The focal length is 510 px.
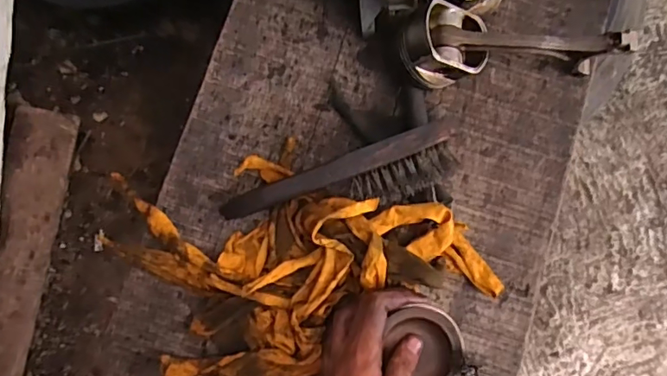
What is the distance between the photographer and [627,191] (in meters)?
0.993

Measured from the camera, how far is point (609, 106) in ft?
3.363

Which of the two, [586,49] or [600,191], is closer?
[586,49]

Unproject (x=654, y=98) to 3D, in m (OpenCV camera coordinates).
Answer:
(0.658, -0.182, 1.019)

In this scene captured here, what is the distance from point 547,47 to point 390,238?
20.9 cm

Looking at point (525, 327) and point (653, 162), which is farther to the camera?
point (653, 162)

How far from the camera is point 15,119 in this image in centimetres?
83.8

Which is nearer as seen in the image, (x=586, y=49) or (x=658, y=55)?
(x=586, y=49)

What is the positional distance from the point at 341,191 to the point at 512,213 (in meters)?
0.155

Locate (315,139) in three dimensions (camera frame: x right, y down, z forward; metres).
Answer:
(-0.016, -0.044, 0.460)

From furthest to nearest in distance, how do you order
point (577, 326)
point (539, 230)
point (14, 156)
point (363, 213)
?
point (577, 326) → point (14, 156) → point (539, 230) → point (363, 213)

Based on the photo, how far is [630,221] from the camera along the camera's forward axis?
984 mm

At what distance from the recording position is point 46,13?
3.080 feet

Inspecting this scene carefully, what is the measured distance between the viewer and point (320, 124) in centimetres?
46.2

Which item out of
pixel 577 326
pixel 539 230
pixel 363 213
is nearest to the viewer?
pixel 363 213

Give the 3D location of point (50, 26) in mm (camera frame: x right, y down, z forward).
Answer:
(-521, -298, 950)

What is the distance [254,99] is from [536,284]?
298 millimetres

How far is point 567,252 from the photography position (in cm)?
96.8

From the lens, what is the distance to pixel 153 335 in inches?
16.96

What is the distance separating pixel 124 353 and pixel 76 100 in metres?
0.661

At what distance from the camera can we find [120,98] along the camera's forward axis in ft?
3.120

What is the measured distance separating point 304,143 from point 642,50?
908 millimetres

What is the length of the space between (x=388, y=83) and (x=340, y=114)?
0.184 ft
